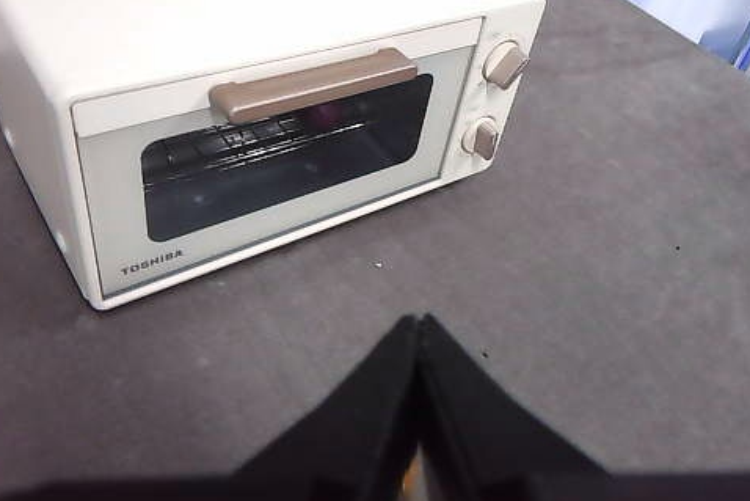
**Does the cream-white oven lie left or right of the jaws?**
left

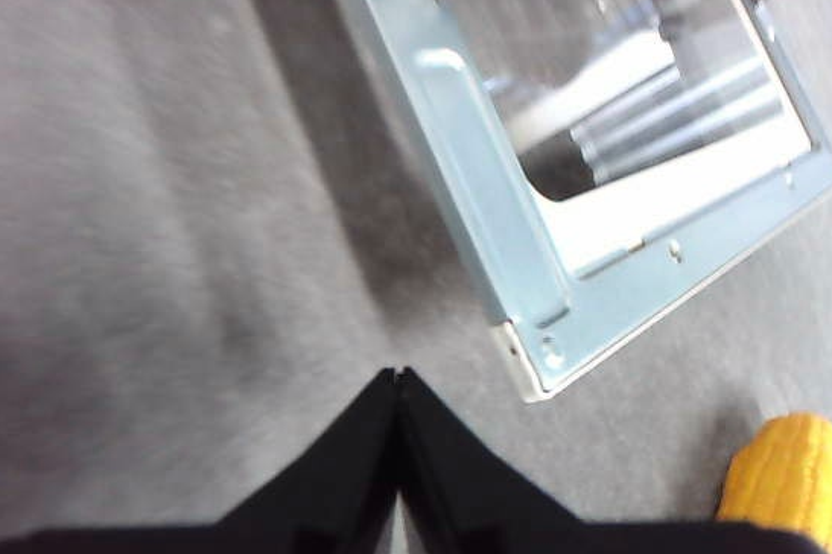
**Does the yellow corn cob lie left or right of the jaws?**
right

